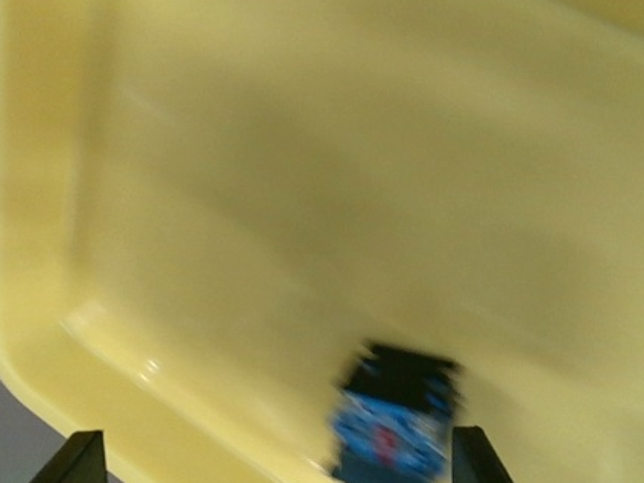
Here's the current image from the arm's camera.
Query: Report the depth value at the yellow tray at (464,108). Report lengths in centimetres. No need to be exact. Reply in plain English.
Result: That's 16 centimetres.
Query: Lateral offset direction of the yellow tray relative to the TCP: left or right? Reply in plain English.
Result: Confirmed: right.
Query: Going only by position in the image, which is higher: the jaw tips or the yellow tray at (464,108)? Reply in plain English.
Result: The yellow tray at (464,108) is higher in the image.
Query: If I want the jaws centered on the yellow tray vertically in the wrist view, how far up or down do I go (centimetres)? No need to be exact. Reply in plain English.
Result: Move 9 centimetres up.
